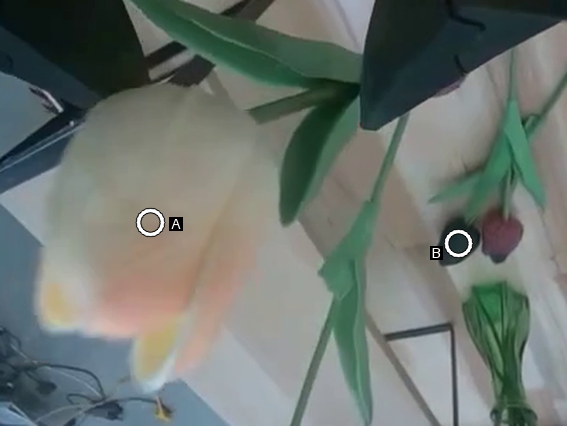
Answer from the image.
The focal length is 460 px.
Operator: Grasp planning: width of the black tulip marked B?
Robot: 0.045 metres
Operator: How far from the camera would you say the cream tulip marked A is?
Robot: 0.071 metres
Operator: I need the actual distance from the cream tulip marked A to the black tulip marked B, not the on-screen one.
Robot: 0.384 metres
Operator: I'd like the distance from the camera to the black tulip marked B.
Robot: 0.414 metres
